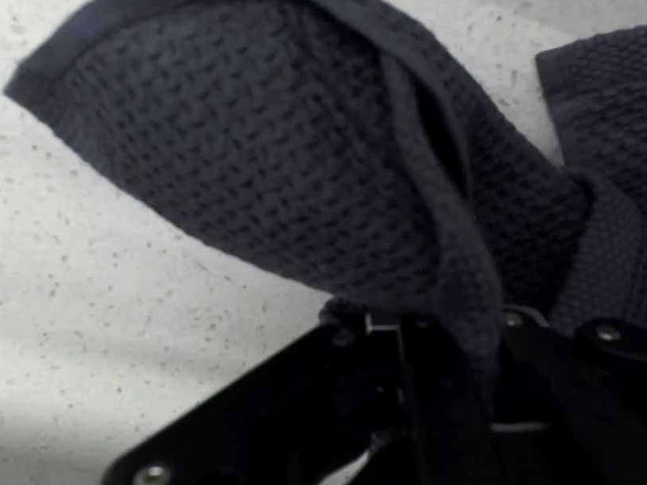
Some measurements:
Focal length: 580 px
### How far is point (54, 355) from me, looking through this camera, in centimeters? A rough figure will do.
It's about 25cm away.

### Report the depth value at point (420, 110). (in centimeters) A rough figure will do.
Somewhere near 13cm.

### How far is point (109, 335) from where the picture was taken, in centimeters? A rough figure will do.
Estimated at 25cm.

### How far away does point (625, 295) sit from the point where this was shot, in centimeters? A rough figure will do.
Point (625, 295) sits about 15cm away.

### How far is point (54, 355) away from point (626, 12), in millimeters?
Estimated: 252mm.

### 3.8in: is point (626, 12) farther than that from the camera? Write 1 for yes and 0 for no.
1

